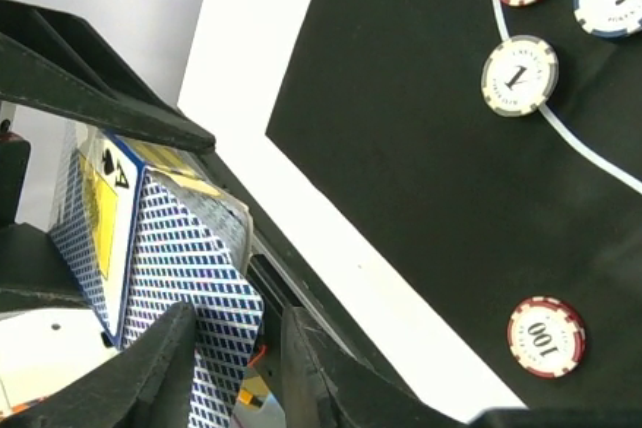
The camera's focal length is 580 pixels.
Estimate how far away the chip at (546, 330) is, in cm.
30.4
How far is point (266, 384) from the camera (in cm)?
53.1
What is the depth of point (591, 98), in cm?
27.7
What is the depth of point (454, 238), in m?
0.350
